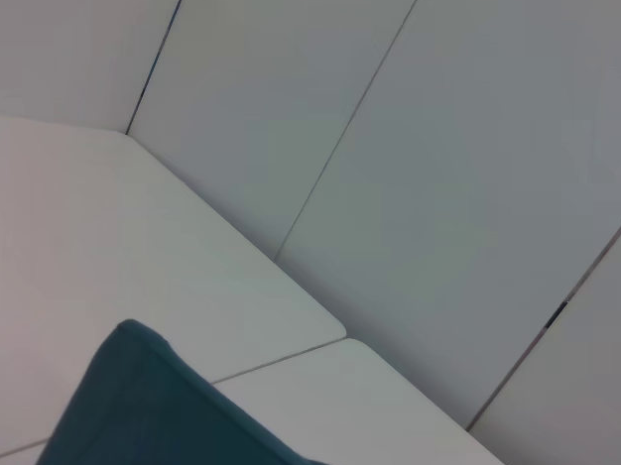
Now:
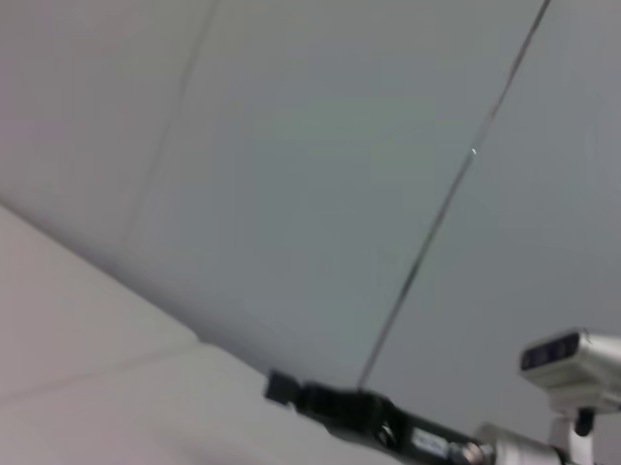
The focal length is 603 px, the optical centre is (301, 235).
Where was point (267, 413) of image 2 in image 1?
[403, 413]
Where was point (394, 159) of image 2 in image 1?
[556, 194]
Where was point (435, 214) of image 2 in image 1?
[591, 255]
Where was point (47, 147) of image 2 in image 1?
[229, 135]
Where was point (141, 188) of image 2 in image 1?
[307, 184]
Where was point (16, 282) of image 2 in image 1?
[203, 265]
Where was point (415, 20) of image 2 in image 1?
[600, 58]
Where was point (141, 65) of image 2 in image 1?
[319, 71]
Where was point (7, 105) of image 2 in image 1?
[198, 93]
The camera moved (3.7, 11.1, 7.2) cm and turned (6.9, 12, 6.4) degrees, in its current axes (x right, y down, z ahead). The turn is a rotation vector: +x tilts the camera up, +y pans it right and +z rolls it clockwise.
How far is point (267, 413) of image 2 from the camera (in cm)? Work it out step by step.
Same point in image 1: (403, 413)
Lens distortion: small
With the camera's turn undone = (403, 413) rotated by (-6.9, -12, -6.4) degrees = (301, 486)
Shift in y = 486 - 413 = 73 px
Pixels from centre = 486 - 235 = 251 px
Depth = (focal length · move down - pixels from centre · move ahead) / shift = (603 · 11.1 - 251 · 7.2) / 73 = (6693.3 - 1807.2) / 73 = 4886.1 / 73 = 66.9 cm
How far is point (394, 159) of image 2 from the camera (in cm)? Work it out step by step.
Same point in image 1: (556, 194)
Lens distortion: small
With the camera's turn undone = (556, 194) rotated by (-6.9, -12, -6.4) degrees = (415, 248)
Shift in y = 248 - 159 = 89 px
Pixels from centre = 248 - 235 = 13 px
Depth = (focal length · move down - pixels from centre · move ahead) / shift = (603 · 11.1 - 13 · 7.2) / 89 = (6693.3 - 93.6) / 89 = 6599.7 / 89 = 74.2 cm
